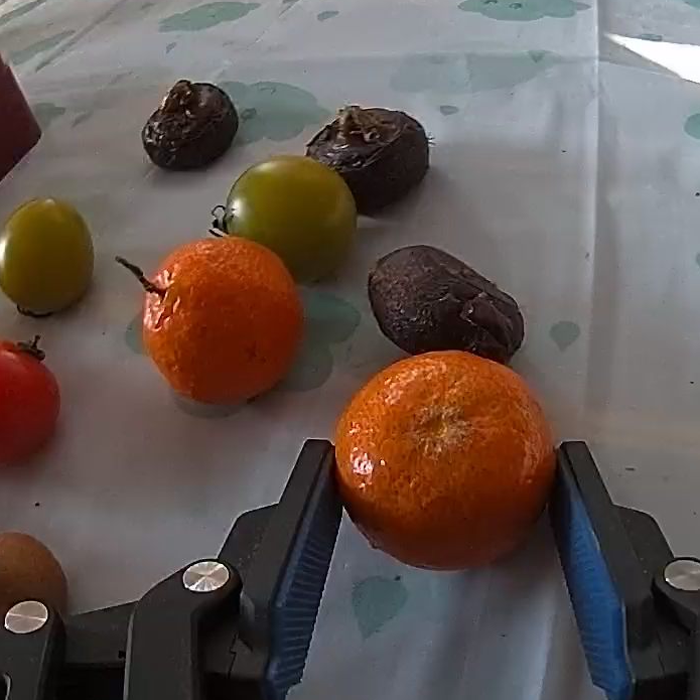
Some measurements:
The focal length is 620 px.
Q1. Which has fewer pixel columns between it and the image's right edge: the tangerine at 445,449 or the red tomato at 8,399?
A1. the tangerine

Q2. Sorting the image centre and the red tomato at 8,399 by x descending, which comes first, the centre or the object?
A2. the centre

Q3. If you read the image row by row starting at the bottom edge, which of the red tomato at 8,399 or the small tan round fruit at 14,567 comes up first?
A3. the small tan round fruit

